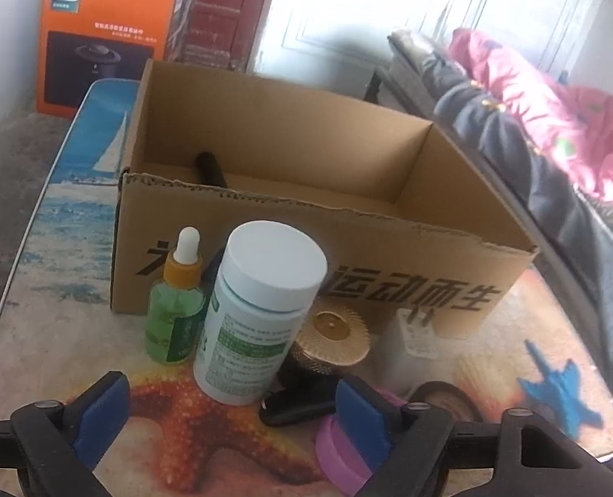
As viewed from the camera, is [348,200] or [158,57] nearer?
[348,200]

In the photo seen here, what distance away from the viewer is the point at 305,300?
8.40 inches

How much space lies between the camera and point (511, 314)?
441 mm

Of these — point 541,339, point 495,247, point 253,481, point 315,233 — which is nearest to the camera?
point 253,481

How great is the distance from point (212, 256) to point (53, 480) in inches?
7.83

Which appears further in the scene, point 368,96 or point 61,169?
point 368,96

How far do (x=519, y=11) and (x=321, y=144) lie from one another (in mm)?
2094

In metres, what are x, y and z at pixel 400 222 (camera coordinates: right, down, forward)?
(0.056, -0.015, 0.271)

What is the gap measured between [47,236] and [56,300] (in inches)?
2.67

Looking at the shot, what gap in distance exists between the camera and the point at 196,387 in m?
0.260

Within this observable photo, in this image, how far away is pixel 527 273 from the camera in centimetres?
52.1

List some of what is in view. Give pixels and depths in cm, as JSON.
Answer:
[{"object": "gold round lid", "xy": [333, 340], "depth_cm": 27.1}, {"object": "green dropper bottle", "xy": [175, 315], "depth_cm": 24.0}, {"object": "printed table", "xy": [60, 220], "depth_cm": 32.7}, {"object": "pink disc", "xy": [339, 454], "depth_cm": 23.4}, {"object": "white-capped bottle", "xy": [256, 312], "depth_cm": 21.1}, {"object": "cardboard box", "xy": [294, 130], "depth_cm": 44.1}]

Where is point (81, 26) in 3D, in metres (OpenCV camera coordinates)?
(-0.628, -0.667, 1.120)

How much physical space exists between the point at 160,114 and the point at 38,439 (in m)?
0.373

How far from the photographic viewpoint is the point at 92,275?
29.8 centimetres

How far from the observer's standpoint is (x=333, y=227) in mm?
264

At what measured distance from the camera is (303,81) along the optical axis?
2.082 m

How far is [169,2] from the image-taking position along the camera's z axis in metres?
1.103
